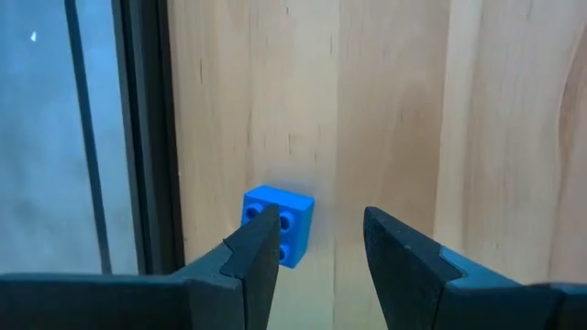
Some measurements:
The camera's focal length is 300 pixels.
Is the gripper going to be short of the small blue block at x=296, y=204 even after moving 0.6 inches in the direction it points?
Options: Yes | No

Yes

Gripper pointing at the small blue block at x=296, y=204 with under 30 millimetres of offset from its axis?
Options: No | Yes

Yes

